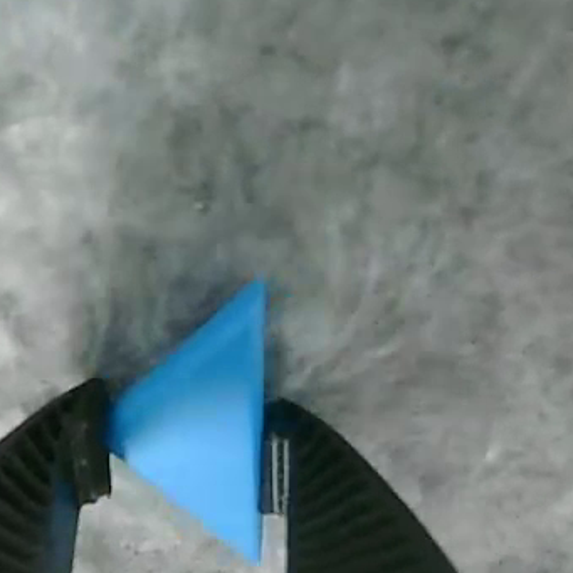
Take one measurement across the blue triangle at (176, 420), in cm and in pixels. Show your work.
True size ≈ 2.3 cm
Edge pixels: (110, 419), (263, 422)
Size in pixels = √((263 - 110)² + (422 - 419)²) = 153 px
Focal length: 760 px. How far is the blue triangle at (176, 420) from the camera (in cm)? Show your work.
Distance from the camera = focal length · true size / size in pixels = 760 · 2.3 / 153 = 11.4 cm
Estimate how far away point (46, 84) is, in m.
0.094
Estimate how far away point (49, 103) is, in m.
0.095
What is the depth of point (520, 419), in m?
0.120
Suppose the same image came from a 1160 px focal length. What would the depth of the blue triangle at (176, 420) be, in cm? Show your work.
Distance from the camera = focal length · true size / size in pixels = 1160 · 2.3 / 153 = 17.4 cm
